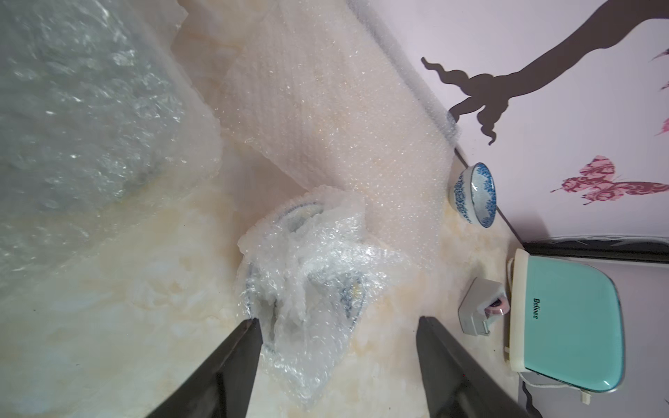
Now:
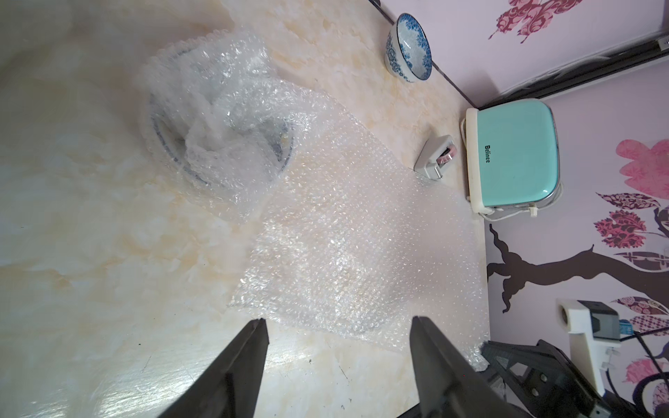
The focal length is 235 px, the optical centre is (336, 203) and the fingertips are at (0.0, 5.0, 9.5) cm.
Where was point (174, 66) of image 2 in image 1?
[281, 232]
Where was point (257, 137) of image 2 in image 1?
[331, 288]
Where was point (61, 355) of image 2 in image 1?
out of view
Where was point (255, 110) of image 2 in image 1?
[338, 267]
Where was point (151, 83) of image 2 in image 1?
[254, 253]
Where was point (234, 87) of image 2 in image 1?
[327, 250]
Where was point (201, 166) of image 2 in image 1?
[285, 359]
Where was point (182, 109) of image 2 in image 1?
[278, 282]
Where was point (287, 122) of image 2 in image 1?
[363, 277]
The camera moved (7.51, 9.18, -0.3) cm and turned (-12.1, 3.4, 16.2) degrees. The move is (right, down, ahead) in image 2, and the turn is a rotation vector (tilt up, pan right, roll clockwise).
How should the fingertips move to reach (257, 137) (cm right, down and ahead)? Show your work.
In image 1: (331, 288)
Lens distortion: small, but non-square pixels can throw off triangulation
Depth ≈ 22.2 cm
Right of the camera ≈ -7.5 cm
Down from the camera ≈ -5.9 cm
Offset = (right, down, depth) - fingertips = (-7.5, -5.9, 22.2) - (0.0, 5.0, 9.5) = (-7.5, -10.9, 12.7) cm
Would closing now pinch that exact spot? no
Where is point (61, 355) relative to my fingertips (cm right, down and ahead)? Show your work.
In image 1: out of view, so can't triangulate
Depth ≈ 16.9 cm
Right of the camera ≈ -19.9 cm
Down from the camera ≈ 10.3 cm
Offset = (right, down, depth) - fingertips = (-19.9, 10.3, 16.9) - (0.0, 5.0, 9.5) = (-19.9, 5.3, 7.4) cm
Would closing now pinch that exact spot? no
